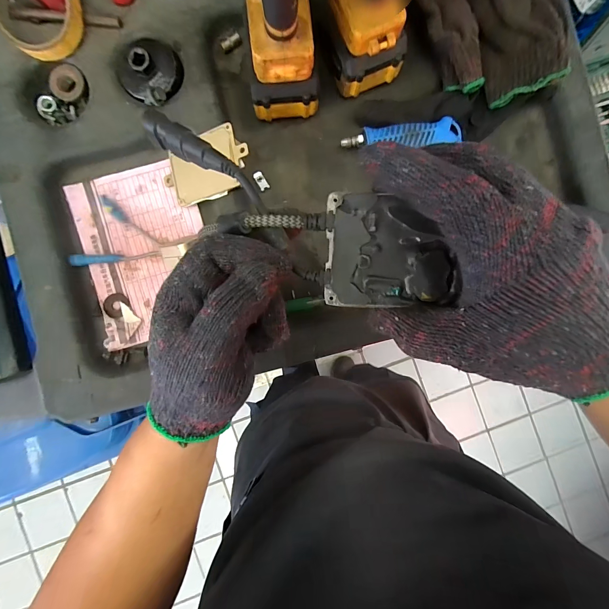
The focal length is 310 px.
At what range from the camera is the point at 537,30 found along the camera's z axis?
1.055 feet

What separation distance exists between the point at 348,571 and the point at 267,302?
0.184 meters

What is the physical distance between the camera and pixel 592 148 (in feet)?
1.206

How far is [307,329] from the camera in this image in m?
0.362

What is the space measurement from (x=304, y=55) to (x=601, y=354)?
1.119 ft

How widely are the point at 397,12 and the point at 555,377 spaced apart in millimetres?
370

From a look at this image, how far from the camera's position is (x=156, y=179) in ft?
1.242

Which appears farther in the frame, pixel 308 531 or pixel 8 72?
pixel 8 72

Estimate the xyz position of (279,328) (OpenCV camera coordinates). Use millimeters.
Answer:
(-17, 17, 216)

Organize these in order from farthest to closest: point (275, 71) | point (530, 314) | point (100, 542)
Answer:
point (275, 71), point (100, 542), point (530, 314)

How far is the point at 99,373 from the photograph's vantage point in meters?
0.356

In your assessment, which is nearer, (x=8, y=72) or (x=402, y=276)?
(x=402, y=276)

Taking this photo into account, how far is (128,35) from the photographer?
35.4cm

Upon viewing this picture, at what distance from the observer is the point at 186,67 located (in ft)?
1.195

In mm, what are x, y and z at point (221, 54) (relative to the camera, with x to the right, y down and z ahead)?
(-104, -313, 387)

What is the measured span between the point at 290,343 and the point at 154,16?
0.410m

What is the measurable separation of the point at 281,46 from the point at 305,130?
0.098 meters

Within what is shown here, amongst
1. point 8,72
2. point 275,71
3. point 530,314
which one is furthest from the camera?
point 8,72

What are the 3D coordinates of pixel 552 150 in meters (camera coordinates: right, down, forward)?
(0.313, -0.195, 0.390)

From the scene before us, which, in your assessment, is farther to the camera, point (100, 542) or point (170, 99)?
point (170, 99)

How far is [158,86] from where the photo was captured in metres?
0.346

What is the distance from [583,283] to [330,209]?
12.9 centimetres

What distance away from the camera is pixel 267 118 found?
37.3 cm
